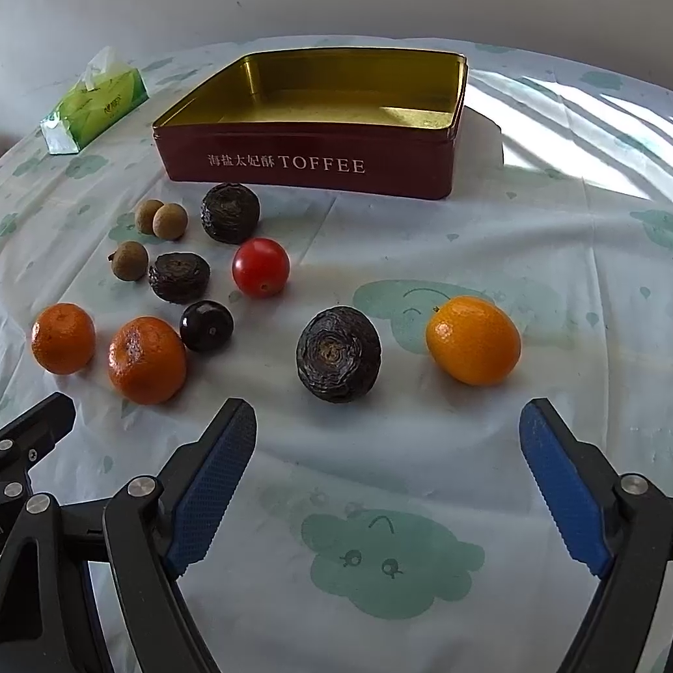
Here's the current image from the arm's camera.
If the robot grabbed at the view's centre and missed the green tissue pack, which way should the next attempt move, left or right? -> Left
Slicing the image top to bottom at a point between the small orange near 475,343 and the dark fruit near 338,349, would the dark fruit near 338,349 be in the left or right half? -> Left
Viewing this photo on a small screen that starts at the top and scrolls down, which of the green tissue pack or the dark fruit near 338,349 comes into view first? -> The green tissue pack
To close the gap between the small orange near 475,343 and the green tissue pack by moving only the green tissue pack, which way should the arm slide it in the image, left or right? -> Right
